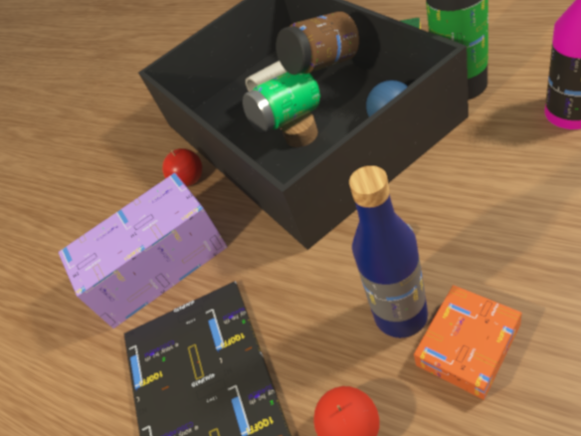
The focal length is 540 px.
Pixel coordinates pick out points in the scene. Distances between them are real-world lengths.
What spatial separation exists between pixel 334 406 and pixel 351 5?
0.576 metres

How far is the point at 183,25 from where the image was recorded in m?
1.155

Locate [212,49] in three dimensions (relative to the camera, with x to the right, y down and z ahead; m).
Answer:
(-0.134, -0.289, 0.910)

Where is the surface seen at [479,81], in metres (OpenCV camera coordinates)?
(0.264, -0.192, 0.768)

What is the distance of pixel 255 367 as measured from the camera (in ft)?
2.002

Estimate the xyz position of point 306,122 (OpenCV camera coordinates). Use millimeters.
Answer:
(24, -142, 805)

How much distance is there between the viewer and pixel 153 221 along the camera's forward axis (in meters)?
0.682

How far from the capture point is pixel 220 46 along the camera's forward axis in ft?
3.007

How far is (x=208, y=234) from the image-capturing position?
70.5cm

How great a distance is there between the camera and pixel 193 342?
0.651 metres

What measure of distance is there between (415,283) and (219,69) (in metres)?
0.581

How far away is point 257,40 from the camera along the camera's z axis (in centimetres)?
95.7

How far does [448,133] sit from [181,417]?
1.662 ft

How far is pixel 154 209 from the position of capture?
69.5 centimetres

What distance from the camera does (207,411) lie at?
1.946 feet
